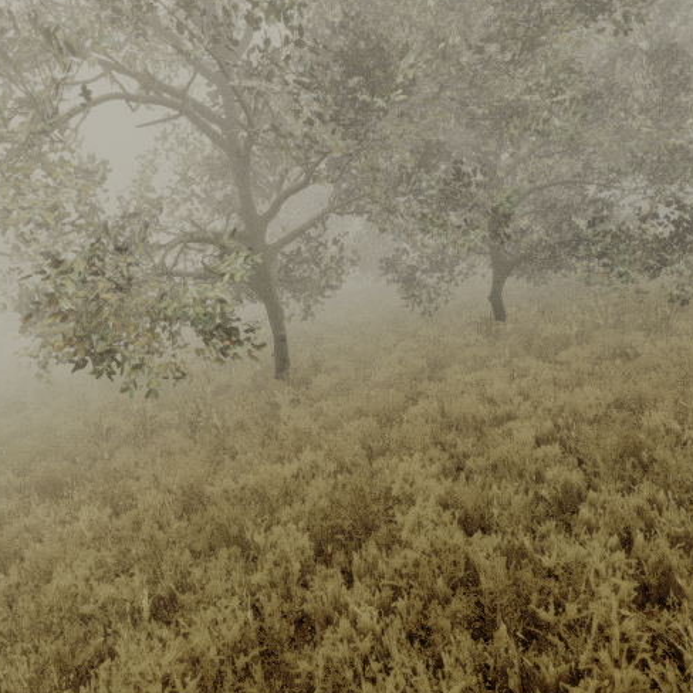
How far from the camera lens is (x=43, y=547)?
476 cm

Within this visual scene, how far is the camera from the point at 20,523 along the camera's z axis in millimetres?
5626

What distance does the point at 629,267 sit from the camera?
32.1ft

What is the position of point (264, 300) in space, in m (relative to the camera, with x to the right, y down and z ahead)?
(-1.95, -1.12, 10.57)

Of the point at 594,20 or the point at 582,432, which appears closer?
the point at 582,432

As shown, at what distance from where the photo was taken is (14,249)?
10019mm

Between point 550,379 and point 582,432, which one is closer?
point 582,432

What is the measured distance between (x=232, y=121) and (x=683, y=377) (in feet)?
32.0

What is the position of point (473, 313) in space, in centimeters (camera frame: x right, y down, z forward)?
(396, -110, 1448)

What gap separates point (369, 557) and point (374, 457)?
2235mm

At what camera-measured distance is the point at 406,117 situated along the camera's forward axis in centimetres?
777

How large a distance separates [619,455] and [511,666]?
2.90 metres

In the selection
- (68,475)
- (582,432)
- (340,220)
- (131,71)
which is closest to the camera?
(582,432)

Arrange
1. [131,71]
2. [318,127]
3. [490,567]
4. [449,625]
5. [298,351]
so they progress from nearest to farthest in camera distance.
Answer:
1. [449,625]
2. [490,567]
3. [318,127]
4. [131,71]
5. [298,351]

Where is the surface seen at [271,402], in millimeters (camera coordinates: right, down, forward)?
(-1572, 1129, 9471)

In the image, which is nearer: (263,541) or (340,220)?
(263,541)

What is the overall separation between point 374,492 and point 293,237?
721cm

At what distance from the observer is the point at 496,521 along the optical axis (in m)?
4.61

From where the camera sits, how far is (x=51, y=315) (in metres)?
5.65

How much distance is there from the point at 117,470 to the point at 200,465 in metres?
2.13

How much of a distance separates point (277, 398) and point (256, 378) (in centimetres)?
212

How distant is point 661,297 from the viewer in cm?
1176

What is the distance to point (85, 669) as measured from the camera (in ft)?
11.8
